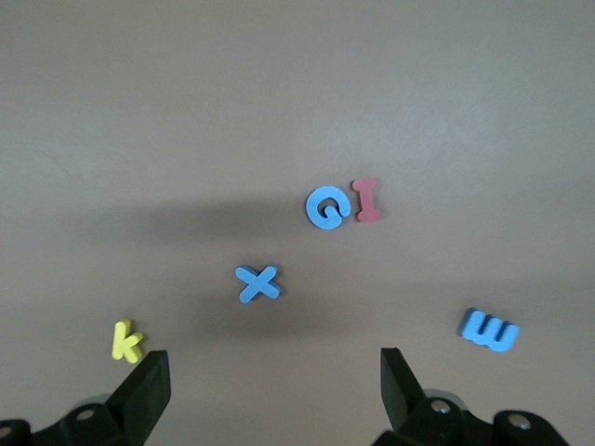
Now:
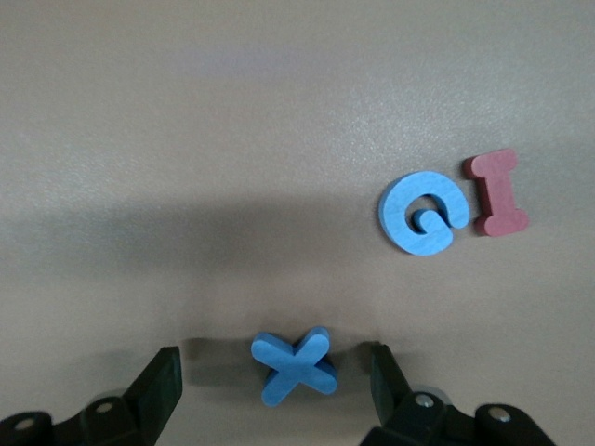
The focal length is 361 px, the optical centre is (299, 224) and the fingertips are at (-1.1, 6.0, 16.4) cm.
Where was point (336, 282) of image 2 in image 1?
[282, 241]
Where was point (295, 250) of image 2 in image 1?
[261, 223]
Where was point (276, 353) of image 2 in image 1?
[248, 275]
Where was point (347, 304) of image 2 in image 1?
[287, 252]
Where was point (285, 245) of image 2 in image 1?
[256, 220]
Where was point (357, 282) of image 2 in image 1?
[293, 241]
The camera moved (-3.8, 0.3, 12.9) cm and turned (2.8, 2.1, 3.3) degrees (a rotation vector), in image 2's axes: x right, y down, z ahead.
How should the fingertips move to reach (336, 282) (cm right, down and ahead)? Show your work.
Match in image 1: (282, 241)
Lens distortion: small
Without the rotation = (282, 241) rotated by (-2.8, -2.1, -3.3) degrees = (270, 260)
Parallax in x = 270 - 336 = -66 px
Pixels from centre = 270 - 299 = -29 px
Depth = (focal length * move right - pixels from centre * move ahead) / parallax = (361 * (-3.8) - (-29) * 12.9) / (-66) = (-1371.8 - (-374.1)) / (-66) = -997.7 / (-66) = 15.1 cm
Right of the camera = (x - centre x) * depth / focal length = (336 - 299) * 15.1 / 361 = 1.5 cm
Down from the camera = (y - centre y) * depth / focal length = (282 - 224) * 15.1 / 361 = 2.4 cm
From the fingertips = (right, down, depth) - fingertips = (1.5, 2.4, 15.1) - (-1.1, 6.0, 16.4) = (2.6, -3.6, -1.3) cm
Between the fingers? no
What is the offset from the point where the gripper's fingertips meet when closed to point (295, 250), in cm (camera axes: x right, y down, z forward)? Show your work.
Match in image 1: (261, 223)
Lens distortion: small
Without the rotation = (261, 223) rotated by (-2.8, -2.1, -3.3) degrees = (248, 243)
Parallax in x = 248 - 295 = -47 px
Pixels from centre = 248 - 299 = -51 px
Depth = (focal length * move right - pixels from centre * move ahead) / parallax = (361 * (-3.8) - (-51) * 12.9) / (-47) = (-1371.8 - (-657.9)) / (-47) = -713.9 / (-47) = 15.2 cm
Right of the camera = (x - centre x) * depth / focal length = (295 - 299) * 15.2 / 361 = -0.2 cm
Down from the camera = (y - centre y) * depth / focal length = (250 - 224) * 15.2 / 361 = 1.1 cm
From the fingertips = (right, down, depth) - fingertips = (-0.2, 1.1, 15.2) - (-1.1, 6.0, 16.4) = (0.9, -4.9, -1.2) cm
Between the fingers? no
